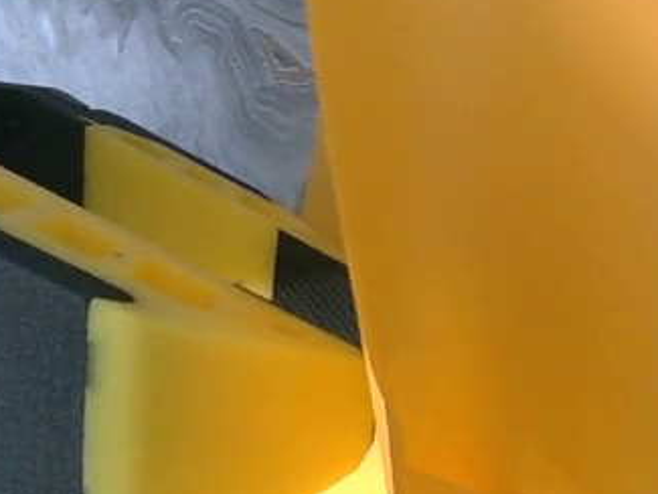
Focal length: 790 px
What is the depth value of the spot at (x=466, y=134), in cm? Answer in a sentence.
Relative to the camera, the spot at (x=466, y=134) sits at a depth of 12.3 centimetres.

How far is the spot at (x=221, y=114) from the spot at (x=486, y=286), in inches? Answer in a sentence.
The estimated distance from the spot at (x=486, y=286) to the spot at (x=221, y=114) is 3.8 inches.

